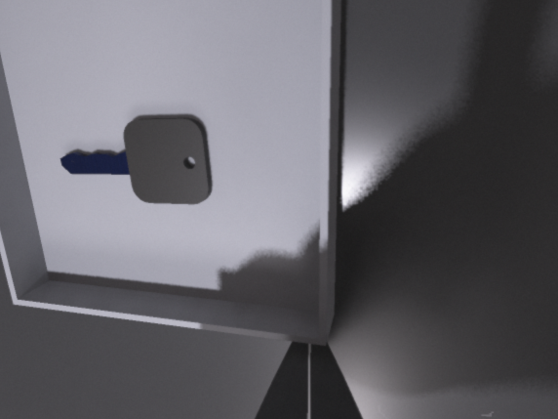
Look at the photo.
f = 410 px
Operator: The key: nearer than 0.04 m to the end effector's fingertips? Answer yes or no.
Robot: no
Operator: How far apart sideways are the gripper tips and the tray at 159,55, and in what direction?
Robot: left by 0.046 m
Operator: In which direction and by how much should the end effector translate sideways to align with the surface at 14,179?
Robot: left by 0.104 m
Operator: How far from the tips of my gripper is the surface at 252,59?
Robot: 0.098 m
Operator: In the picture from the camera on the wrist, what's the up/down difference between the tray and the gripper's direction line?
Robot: up by 0.096 m
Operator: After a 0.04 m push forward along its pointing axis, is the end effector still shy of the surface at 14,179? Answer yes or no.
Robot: no
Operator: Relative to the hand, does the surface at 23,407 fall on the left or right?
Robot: left
